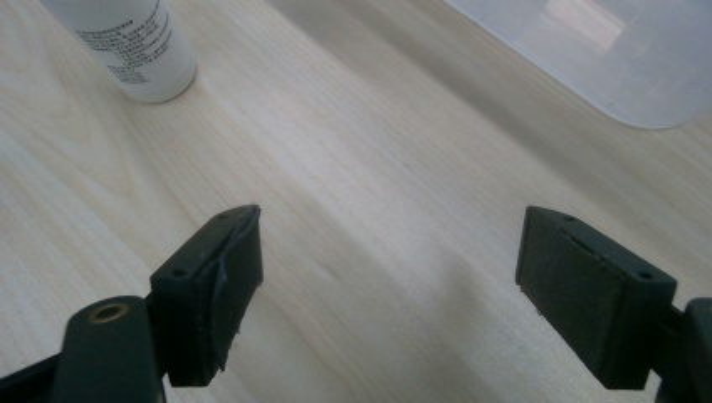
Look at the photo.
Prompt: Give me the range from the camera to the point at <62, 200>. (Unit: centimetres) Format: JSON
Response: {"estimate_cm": 13.0}

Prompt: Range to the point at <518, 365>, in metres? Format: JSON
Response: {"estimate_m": 0.117}

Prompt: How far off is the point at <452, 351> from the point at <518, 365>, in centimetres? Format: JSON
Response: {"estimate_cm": 2.1}

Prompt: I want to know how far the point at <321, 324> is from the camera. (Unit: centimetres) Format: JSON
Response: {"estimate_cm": 11.9}

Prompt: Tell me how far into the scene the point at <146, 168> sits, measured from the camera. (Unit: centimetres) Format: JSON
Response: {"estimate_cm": 13.5}

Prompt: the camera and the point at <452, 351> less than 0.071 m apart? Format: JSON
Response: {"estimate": false}

